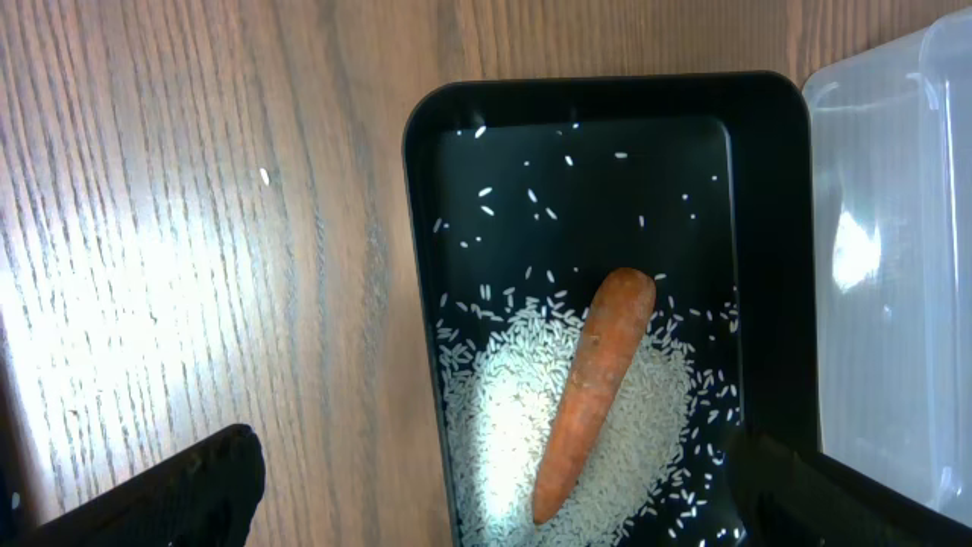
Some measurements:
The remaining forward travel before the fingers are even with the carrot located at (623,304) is 5 inches.
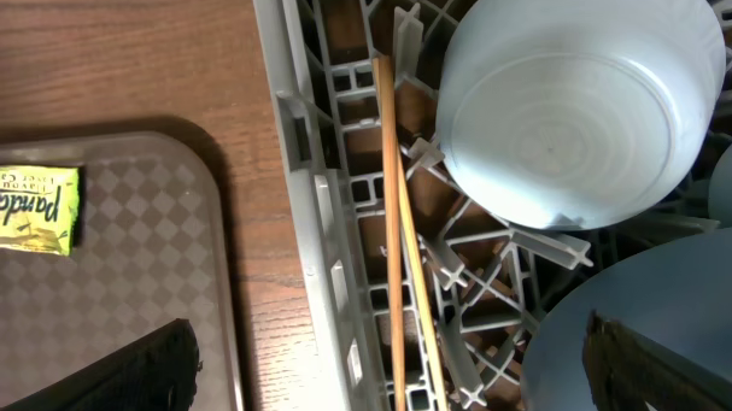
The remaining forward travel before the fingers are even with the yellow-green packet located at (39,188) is 6 inches.
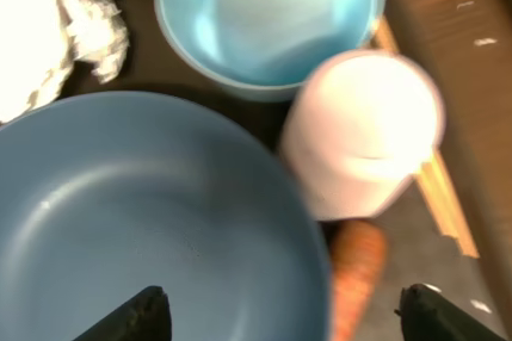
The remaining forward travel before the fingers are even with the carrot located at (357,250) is 3 inches.
